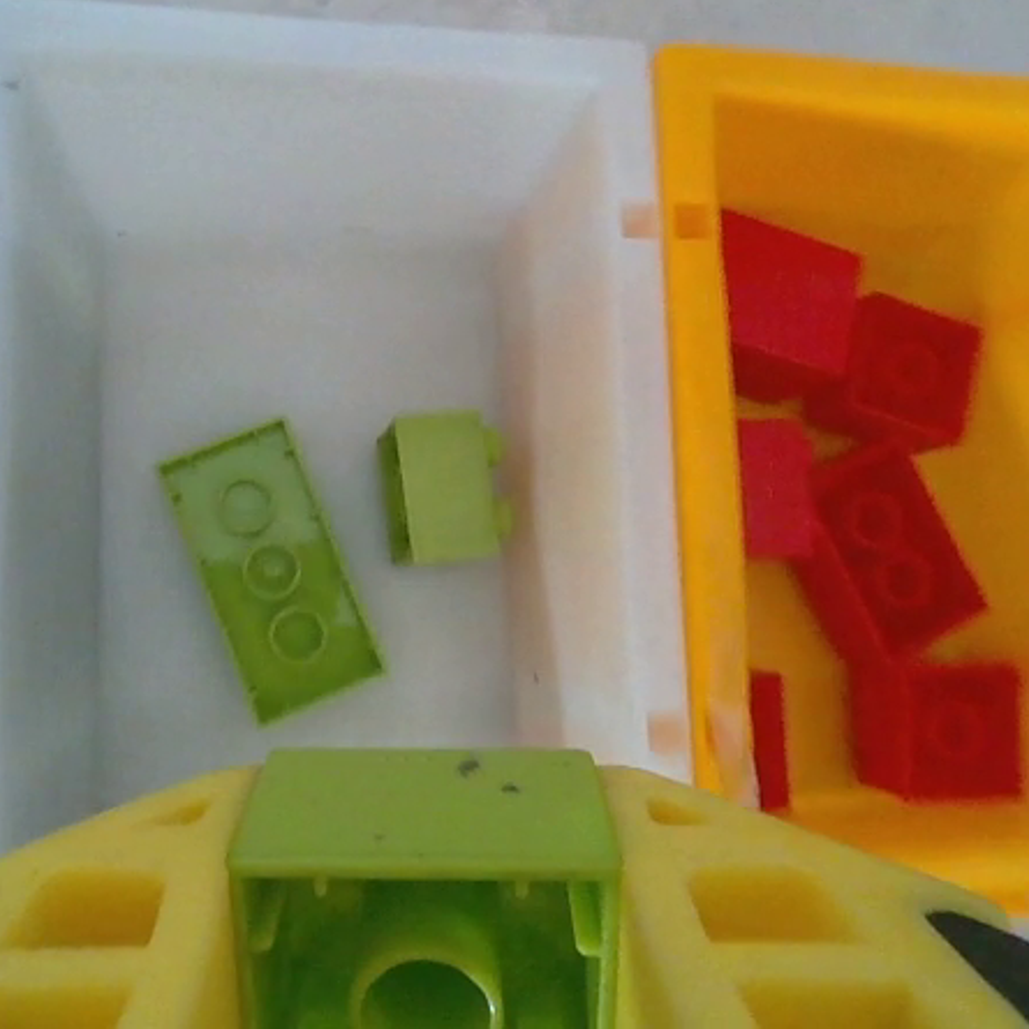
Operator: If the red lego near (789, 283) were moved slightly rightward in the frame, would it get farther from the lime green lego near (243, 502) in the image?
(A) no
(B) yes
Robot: (B) yes
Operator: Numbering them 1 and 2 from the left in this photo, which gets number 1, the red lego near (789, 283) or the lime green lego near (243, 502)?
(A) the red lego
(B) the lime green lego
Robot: (B) the lime green lego
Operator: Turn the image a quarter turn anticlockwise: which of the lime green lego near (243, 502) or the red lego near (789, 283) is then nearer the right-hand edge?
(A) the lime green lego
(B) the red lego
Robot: (A) the lime green lego
